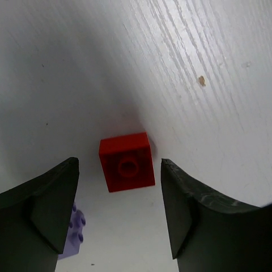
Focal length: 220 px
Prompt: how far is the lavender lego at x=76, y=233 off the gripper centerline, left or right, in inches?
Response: 1.2 in left, approximately.

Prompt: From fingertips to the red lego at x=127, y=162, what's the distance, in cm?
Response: It's 0.9 cm.

